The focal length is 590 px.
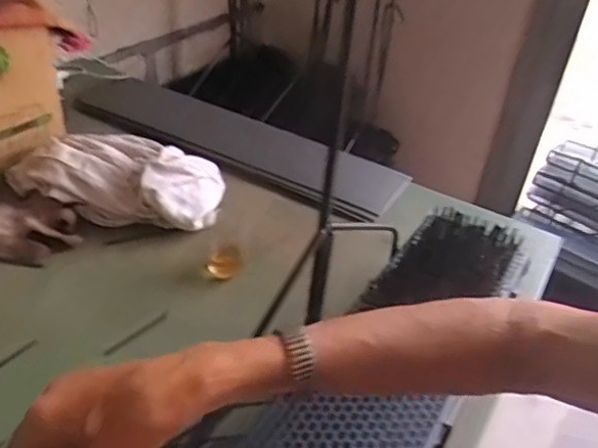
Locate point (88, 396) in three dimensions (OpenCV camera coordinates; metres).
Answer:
(-0.119, 0.098, 0.345)

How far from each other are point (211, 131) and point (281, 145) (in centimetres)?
14.4

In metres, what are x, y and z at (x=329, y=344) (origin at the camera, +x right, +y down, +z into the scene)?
(0.020, 0.077, 0.382)

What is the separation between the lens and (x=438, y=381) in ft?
1.370

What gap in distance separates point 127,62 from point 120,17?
0.853 ft

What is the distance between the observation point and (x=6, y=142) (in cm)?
91.5

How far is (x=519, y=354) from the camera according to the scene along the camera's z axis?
40.3 centimetres

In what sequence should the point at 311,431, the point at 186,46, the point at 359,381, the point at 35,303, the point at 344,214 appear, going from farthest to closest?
the point at 186,46, the point at 344,214, the point at 35,303, the point at 311,431, the point at 359,381

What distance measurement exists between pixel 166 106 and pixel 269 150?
217mm

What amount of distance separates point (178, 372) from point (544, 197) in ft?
5.521

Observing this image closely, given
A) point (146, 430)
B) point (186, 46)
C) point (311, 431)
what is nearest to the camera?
point (146, 430)

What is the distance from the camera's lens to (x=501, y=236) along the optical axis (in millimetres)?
722

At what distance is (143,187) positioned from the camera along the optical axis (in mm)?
834

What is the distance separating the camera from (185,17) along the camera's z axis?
5.686 ft

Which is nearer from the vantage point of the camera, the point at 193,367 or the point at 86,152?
the point at 193,367

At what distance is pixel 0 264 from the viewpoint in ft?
2.540

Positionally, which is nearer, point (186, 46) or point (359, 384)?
point (359, 384)

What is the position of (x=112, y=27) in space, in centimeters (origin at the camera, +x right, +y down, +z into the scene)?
(-51.6, -54.6, 168.3)

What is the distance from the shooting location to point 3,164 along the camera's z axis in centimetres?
88.8

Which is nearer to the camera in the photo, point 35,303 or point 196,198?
point 35,303

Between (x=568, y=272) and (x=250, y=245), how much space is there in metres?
1.133

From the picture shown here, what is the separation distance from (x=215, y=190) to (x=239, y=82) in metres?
0.737

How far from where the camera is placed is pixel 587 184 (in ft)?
5.513
